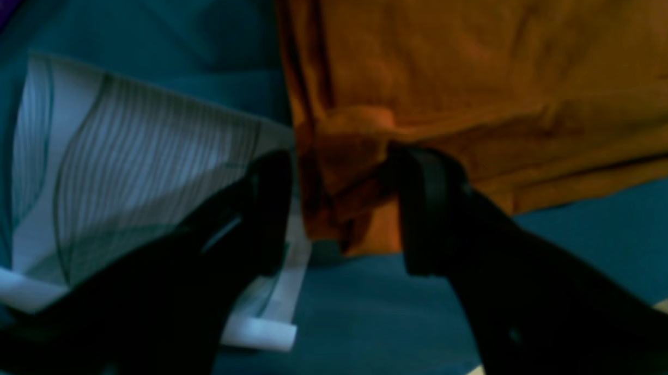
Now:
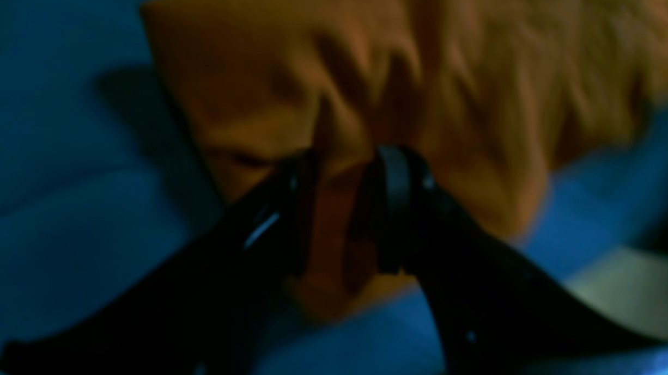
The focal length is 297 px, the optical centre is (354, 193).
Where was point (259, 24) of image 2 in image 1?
out of view
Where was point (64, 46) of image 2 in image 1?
out of view
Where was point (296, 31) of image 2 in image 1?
out of view
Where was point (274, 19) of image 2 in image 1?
out of view
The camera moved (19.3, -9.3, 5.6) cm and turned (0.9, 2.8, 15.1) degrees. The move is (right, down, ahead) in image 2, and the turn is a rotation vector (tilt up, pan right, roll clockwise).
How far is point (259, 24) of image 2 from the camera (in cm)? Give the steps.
In image 1: out of view, so can't triangulate
Estimated depth ≈ 9.7 cm
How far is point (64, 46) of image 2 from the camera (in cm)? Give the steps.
In image 1: out of view, so can't triangulate
Estimated depth ≈ 9.2 cm
